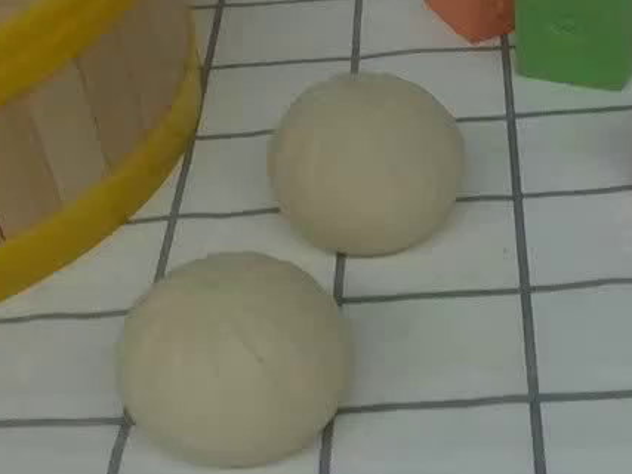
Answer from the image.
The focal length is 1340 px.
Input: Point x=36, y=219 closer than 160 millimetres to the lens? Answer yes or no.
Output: no
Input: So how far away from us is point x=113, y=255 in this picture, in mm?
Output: ~365 millimetres
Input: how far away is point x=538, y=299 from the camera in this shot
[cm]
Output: ~31.7 centimetres
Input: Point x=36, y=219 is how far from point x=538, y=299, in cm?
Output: ~13.2 centimetres
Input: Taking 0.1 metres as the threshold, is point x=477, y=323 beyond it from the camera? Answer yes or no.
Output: yes
